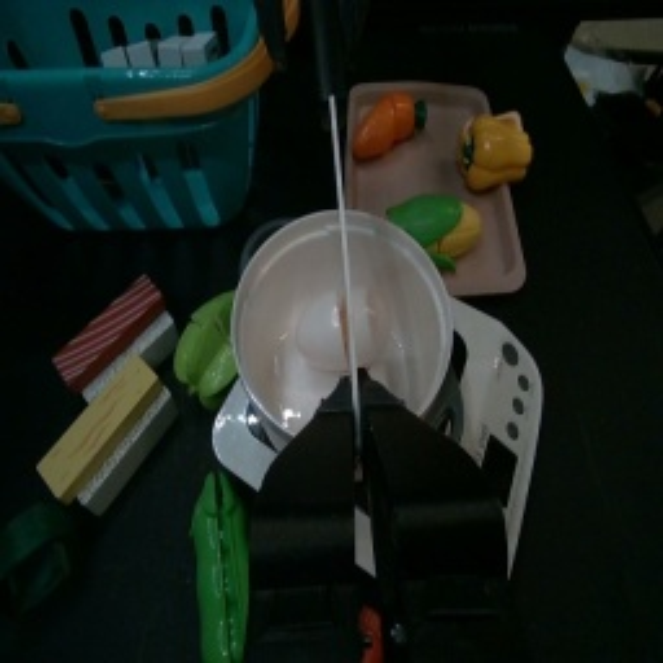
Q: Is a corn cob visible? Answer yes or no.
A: yes
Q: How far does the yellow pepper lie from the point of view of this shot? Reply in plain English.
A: The yellow pepper appears at a camera distance of 34.3 cm.
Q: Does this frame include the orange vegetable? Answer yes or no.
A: yes
